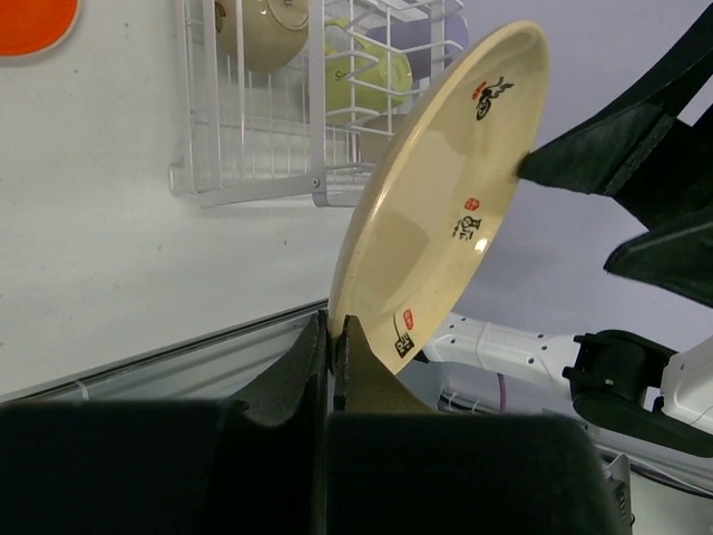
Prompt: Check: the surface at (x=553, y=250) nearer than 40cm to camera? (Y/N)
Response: N

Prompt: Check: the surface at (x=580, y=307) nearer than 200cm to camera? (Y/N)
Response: Y

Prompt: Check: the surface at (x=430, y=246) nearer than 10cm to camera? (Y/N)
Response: N

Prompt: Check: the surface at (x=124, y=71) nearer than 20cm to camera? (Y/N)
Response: N

